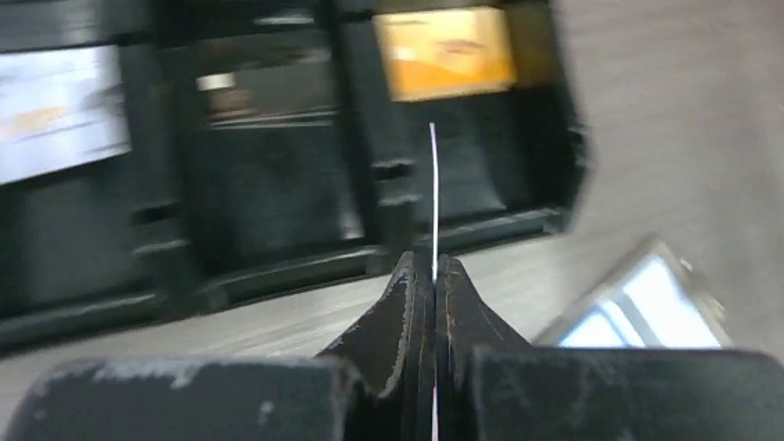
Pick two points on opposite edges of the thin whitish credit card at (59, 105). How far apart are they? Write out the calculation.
Real size ≈ 6.9 cm
Endpoints: (55, 50), (65, 168)
Size in the image = √((65 − 55)² + (168 − 50)²) = 118 px
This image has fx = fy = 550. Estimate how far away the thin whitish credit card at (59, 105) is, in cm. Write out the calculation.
Depth = focal length × real size ÷ size in the image = 550 × 6.9 ÷ 118 = 32.2 cm
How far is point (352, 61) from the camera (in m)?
0.306
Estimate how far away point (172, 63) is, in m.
0.337
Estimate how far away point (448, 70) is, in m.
0.373
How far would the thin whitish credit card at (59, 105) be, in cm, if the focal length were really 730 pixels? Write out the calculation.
Depth = focal length × real size ÷ size in the image = 730 × 6.9 ÷ 118 = 42.7 cm
